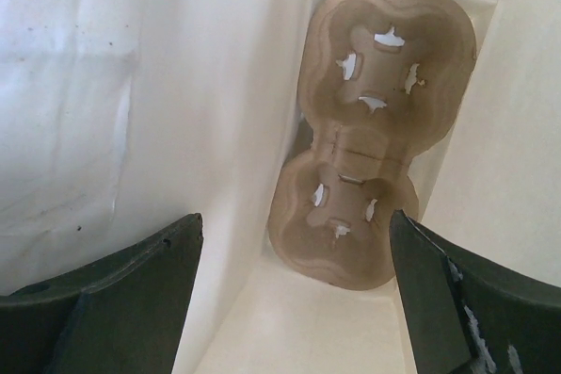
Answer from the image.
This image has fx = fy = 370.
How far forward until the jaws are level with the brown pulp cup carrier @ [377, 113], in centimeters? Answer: That'd be 8.7 centimeters.
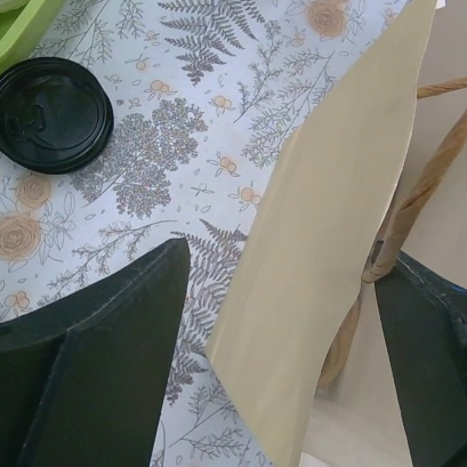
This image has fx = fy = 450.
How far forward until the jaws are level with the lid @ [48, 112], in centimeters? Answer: That'd be 20.2 centimeters.
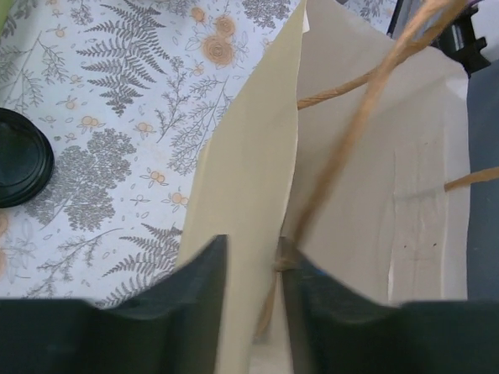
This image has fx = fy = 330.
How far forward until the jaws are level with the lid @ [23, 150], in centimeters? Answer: That'd be 16.0 centimeters.
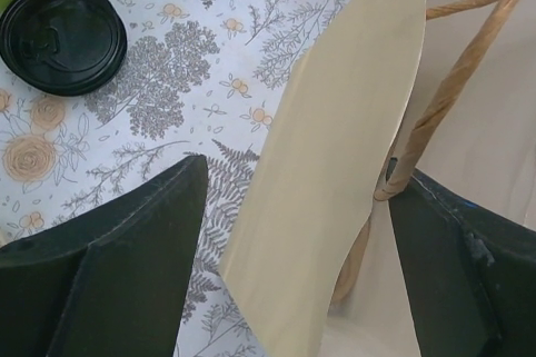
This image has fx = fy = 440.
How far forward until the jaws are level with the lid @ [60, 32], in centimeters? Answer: That'd be 19.9 centimeters.
